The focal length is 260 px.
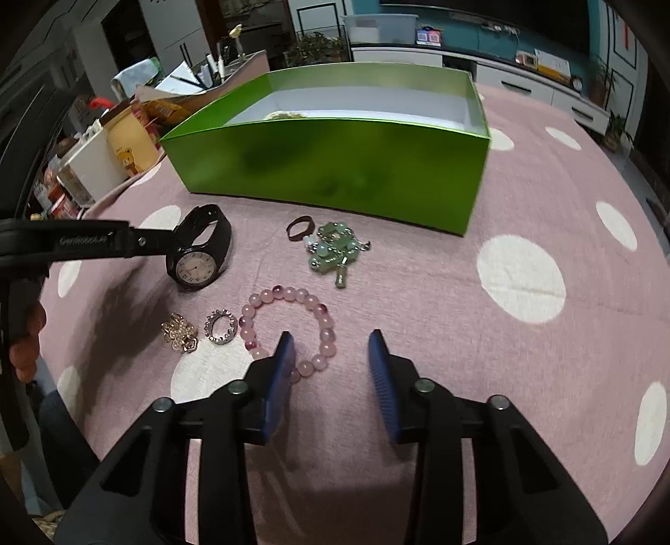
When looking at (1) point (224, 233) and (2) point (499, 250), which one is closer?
(2) point (499, 250)

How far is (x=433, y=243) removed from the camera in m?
0.16

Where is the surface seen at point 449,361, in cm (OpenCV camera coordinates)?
(6.0, 4.5, 11.4)

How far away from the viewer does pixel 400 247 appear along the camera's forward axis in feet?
0.52

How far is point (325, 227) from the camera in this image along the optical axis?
0.17m

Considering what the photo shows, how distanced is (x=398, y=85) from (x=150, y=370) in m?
0.37

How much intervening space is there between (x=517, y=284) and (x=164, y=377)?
23.0 centimetres

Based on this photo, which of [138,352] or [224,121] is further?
[224,121]

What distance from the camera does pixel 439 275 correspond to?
144 mm

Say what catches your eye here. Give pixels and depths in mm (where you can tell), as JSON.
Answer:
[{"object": "silver ring", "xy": [220, 327]}, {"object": "gold charm", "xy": [180, 330], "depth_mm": 135}, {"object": "green box", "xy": [335, 164], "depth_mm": 151}, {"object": "black watch", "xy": [201, 251], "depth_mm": 150}, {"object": "small dark ring", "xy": [300, 228]}, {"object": "pink bead bracelet", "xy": [289, 330]}]

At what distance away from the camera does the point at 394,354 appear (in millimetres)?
122

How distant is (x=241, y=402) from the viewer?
7.0 cm

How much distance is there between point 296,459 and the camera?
3.86 inches

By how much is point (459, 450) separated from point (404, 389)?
3.1cm

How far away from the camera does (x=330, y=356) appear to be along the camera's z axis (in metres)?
0.13

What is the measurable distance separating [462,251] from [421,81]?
224 millimetres

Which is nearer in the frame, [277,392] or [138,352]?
[277,392]

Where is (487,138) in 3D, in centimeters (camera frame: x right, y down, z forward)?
(7.7, -6.5, 9.7)
